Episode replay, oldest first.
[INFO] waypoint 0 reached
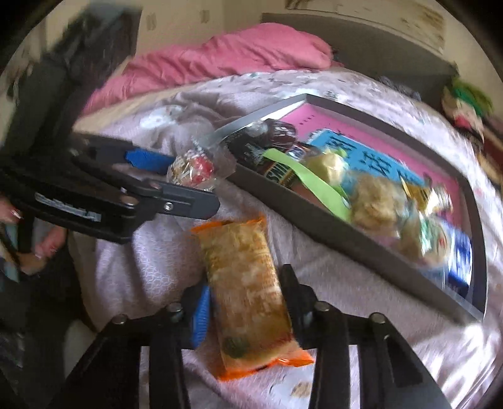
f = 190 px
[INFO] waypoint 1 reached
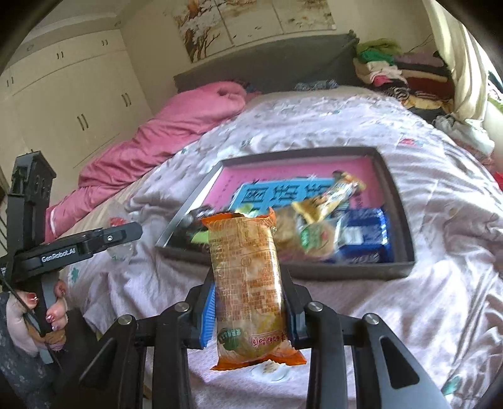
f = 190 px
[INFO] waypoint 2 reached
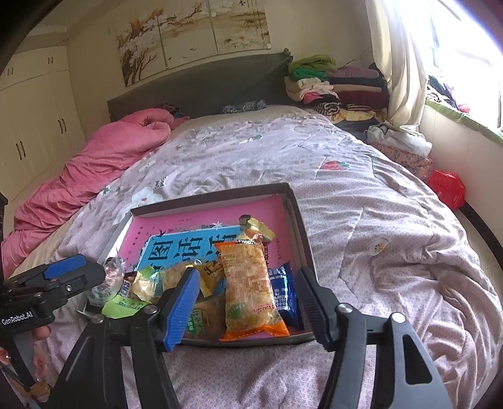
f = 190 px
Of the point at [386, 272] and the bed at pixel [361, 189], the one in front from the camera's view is the point at [386, 272].
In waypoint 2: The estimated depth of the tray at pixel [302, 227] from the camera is 21.8 centimeters.
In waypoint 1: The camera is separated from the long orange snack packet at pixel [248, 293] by 9.0 centimeters.
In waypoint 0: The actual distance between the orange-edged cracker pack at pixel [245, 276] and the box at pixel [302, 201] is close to 5.8 centimeters.
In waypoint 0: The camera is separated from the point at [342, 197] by 12.6 centimeters.
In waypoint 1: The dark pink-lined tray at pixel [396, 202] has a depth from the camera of 17.4 centimeters.
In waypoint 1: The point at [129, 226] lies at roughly 16.7 centimeters from the camera.
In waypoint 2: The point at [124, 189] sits 48.9 centimeters from the camera.
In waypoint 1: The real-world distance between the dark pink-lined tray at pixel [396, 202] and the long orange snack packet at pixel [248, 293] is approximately 19.9 centimeters.
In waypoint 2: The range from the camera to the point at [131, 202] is 39.8 centimeters.
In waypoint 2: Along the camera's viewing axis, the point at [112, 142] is 59.1 centimeters out.
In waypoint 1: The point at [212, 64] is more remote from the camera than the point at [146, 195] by 128.7 centimeters.
